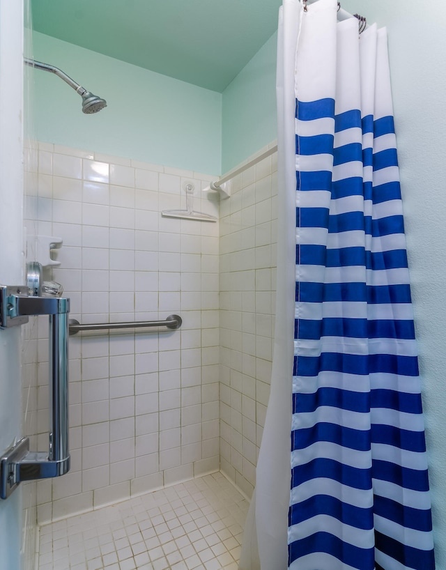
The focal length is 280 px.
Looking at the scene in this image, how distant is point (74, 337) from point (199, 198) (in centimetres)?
98

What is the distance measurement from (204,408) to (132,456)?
428 millimetres

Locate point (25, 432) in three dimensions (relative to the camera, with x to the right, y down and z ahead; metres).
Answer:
(-0.49, 0.37, 0.69)

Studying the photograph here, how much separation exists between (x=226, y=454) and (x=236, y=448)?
5.0 inches

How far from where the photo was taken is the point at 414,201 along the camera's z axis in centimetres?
74

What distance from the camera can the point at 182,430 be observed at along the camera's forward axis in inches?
59.4

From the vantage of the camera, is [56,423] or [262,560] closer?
[56,423]

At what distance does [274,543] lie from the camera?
80 centimetres

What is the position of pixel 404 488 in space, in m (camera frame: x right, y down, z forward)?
(0.45, 0.50, 0.69)

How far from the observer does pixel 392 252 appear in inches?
29.4

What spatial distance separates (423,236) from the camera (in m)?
0.72

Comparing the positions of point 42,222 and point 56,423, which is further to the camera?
point 42,222

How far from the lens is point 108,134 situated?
4.51 ft

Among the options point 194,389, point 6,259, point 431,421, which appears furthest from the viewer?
point 194,389

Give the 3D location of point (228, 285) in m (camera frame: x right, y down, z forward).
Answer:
(0.03, 0.00, 1.56)

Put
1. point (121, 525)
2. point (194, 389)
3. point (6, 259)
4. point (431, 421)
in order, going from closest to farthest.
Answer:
point (6, 259)
point (431, 421)
point (121, 525)
point (194, 389)

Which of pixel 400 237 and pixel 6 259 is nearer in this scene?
pixel 6 259

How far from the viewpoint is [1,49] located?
0.39 m

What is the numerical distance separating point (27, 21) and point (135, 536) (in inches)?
70.7

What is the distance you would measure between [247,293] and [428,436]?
0.87m

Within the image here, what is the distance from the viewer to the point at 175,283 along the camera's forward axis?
151 cm

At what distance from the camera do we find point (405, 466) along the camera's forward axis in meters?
0.69

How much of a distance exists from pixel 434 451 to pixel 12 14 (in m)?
1.22
